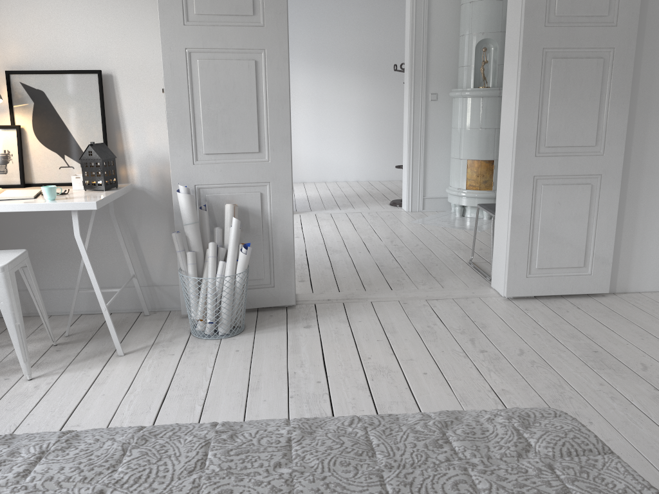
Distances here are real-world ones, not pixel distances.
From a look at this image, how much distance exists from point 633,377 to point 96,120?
2961 mm

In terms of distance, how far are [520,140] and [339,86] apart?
592cm

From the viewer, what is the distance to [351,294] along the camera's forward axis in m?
3.68

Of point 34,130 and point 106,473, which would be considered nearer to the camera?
point 106,473

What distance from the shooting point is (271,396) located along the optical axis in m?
2.40

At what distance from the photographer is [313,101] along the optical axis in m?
8.87

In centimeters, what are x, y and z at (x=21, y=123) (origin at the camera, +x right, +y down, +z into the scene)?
(-166, -66, 307)

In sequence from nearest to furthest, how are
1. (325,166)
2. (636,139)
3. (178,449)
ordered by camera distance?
(178,449)
(636,139)
(325,166)

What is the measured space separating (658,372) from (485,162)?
3.59m

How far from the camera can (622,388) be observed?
7.99 ft

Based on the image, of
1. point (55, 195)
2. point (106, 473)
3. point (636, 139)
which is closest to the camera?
point (106, 473)

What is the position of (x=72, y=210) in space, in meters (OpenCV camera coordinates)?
(-1.17, -0.16, 2.60)

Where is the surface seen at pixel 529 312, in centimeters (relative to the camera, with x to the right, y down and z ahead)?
(117, 39, 334)

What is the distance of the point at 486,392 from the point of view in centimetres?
241

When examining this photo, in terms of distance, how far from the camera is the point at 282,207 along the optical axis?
3293mm

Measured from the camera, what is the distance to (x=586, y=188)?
341cm

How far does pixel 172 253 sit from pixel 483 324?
1.83 metres

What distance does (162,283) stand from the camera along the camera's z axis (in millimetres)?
3407

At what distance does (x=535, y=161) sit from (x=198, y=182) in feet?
6.38

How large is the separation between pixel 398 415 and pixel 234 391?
55.6 inches

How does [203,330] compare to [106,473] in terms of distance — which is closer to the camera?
[106,473]

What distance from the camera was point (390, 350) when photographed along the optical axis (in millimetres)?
2854

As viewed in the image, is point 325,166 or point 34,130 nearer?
point 34,130
